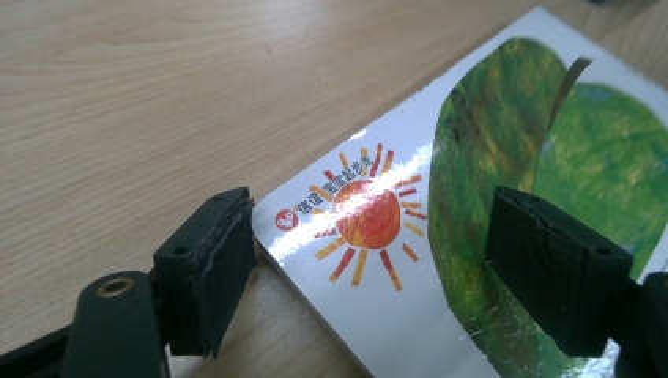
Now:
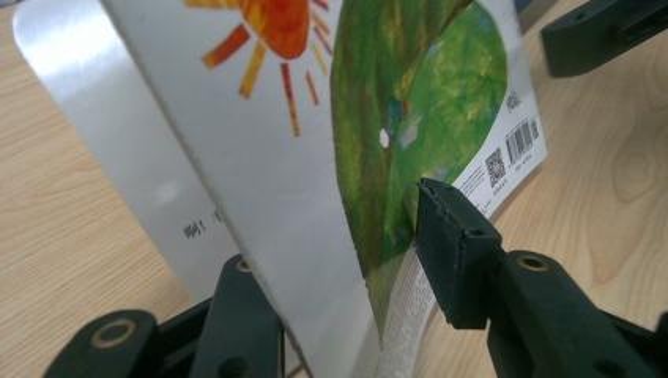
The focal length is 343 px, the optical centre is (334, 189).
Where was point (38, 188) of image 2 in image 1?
[52, 53]
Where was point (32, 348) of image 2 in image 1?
[31, 258]
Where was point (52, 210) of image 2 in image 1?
[68, 86]
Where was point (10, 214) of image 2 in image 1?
[14, 80]
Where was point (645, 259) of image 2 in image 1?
out of view
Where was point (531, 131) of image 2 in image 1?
out of view
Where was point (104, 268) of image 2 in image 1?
[127, 176]
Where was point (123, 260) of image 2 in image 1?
[151, 172]
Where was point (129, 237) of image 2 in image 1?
[161, 143]
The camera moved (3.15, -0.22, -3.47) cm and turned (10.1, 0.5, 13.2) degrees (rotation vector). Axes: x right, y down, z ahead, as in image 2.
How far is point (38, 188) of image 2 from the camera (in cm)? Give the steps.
In image 1: (52, 53)
Lens distortion: small
Without the rotation = (52, 53) rotated by (-10.1, -0.5, -13.2) degrees = (41, 183)
Disparity in y = 183 - 188 = -5 px, too small to triangulate
Estimated depth: about 17.6 cm
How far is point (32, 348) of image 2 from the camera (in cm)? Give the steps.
In image 1: (31, 258)
Lens distortion: small
Without the rotation = (31, 258) rotated by (-10.1, -0.5, -13.2) degrees = (36, 400)
Disparity in y = 400 - 348 = 52 px
Pixels from centre = 400 - 189 = 211 px
Depth = (focal length * move down - pixels from centre * move ahead) / disparity = (343 * (-0.22) - 211 * (-3.47)) / 52 = (-75.46 - (-732.17)) / 52 = 656.71 / 52 = 12.6 cm
